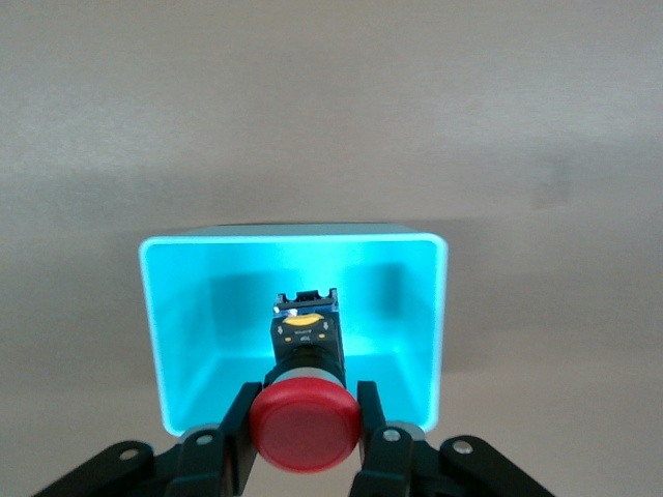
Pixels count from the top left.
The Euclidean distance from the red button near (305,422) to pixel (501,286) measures 18.5 centimetres.
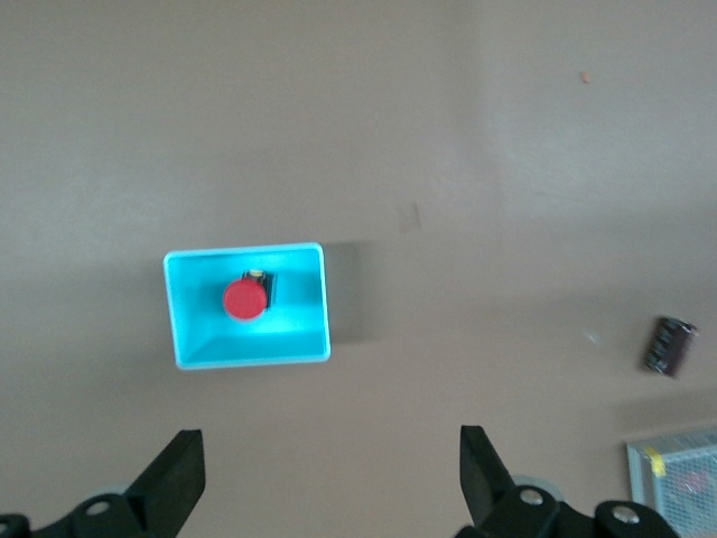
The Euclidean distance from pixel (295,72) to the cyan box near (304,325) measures 26.1 centimetres.
